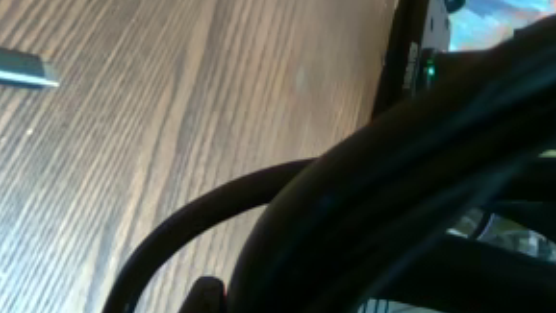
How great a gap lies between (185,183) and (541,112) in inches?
8.15

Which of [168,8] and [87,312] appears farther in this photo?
[168,8]

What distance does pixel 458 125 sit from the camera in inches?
2.81

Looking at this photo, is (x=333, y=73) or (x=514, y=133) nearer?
(x=514, y=133)

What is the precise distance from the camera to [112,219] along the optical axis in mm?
226

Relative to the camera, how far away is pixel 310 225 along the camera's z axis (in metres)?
0.080

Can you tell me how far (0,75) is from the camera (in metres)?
0.180

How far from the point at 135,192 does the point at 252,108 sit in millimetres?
92

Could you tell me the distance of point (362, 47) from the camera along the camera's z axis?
1.451ft

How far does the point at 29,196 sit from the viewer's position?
7.60 inches

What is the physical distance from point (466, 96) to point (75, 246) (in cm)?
17.1

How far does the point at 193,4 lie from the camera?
0.862 feet

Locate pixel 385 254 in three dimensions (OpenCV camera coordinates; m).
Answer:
(0.013, 0.012, 0.079)

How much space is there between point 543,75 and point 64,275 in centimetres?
17.7

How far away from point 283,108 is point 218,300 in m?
0.257

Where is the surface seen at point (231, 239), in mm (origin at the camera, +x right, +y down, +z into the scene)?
(-22, 38, 296)

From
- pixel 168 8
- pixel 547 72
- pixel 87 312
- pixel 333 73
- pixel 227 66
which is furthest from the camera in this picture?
pixel 333 73

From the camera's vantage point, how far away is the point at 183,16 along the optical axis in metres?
0.258

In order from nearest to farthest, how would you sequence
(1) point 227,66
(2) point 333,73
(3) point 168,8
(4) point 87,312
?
(4) point 87,312
(3) point 168,8
(1) point 227,66
(2) point 333,73

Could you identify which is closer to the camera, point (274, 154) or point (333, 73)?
point (274, 154)

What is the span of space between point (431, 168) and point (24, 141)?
15.0 centimetres

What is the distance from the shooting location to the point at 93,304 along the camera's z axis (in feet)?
0.719

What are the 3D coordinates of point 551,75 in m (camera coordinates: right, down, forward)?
(0.029, -0.009, 0.067)
